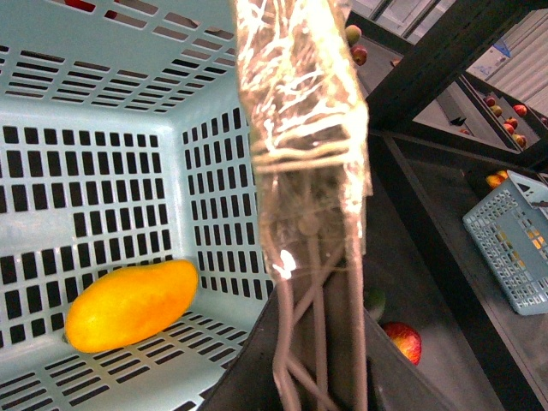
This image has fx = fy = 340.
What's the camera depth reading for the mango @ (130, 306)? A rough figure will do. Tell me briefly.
Somewhere near 26 cm.
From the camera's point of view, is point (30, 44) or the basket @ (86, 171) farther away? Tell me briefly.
Looks like the basket @ (86, 171).
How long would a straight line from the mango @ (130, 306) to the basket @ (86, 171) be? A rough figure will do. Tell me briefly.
approx 13 cm
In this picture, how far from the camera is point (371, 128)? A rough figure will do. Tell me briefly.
About 105 cm.
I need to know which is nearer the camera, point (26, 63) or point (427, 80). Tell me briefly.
Pretty sure it's point (26, 63).
